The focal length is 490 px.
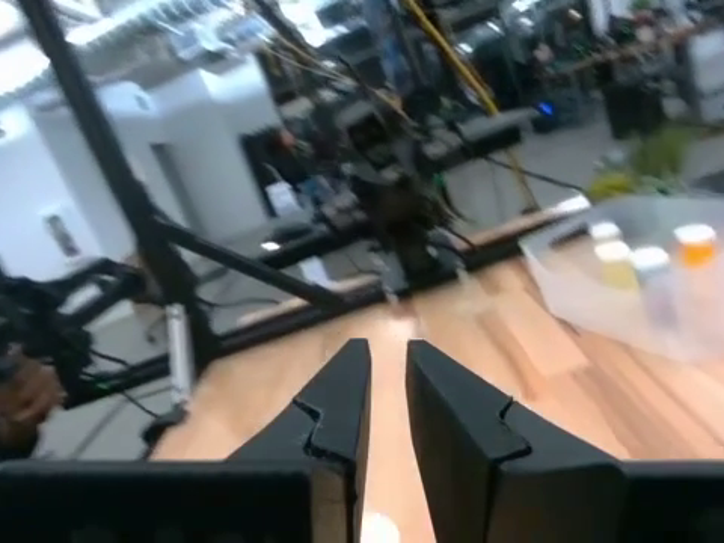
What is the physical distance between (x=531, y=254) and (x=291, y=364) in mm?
336

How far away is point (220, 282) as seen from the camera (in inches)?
31.27

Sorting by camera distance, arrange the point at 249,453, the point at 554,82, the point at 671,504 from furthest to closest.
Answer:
the point at 554,82
the point at 249,453
the point at 671,504

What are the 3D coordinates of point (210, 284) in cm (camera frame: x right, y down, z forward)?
(-24.6, 2.1, 78.6)

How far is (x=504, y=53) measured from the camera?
4291 millimetres

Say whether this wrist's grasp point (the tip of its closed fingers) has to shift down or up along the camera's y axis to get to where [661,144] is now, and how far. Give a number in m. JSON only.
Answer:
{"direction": "up", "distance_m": 0.173}

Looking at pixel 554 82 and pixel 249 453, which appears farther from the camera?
pixel 554 82

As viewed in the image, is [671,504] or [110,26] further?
[110,26]

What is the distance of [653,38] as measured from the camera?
12.148ft

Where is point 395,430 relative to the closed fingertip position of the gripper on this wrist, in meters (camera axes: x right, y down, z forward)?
(0.022, 0.122, 0.325)

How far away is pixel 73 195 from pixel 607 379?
517.4 cm

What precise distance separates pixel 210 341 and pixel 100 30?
4.714 metres

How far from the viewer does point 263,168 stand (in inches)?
175.52

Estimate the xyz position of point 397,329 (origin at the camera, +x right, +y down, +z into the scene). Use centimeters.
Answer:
(4.5, 7.5, 63.5)

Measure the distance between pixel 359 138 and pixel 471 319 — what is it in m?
0.248

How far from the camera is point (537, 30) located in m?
4.216

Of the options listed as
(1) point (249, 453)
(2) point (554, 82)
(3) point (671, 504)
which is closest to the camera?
(3) point (671, 504)

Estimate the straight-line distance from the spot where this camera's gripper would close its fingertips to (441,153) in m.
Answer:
0.482

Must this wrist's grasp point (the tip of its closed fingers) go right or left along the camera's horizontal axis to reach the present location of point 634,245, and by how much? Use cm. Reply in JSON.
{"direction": "right", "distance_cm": 28.8}

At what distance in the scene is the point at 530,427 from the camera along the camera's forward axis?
6.8 centimetres

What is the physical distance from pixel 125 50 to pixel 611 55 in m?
4.164

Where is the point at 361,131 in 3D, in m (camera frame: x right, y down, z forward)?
(-0.002, -0.158, 0.556)

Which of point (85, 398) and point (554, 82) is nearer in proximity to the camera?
point (85, 398)

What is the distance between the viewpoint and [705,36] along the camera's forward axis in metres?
3.525

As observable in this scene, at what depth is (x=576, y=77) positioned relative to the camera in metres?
4.257

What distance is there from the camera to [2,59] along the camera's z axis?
4.196 meters

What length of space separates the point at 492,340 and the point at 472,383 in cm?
45.8
